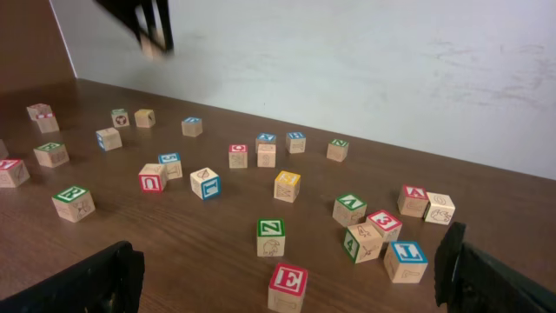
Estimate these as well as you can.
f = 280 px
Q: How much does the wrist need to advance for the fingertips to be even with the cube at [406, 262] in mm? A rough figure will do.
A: Approx. 142 mm
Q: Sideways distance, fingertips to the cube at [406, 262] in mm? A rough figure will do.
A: Right: 131 mm
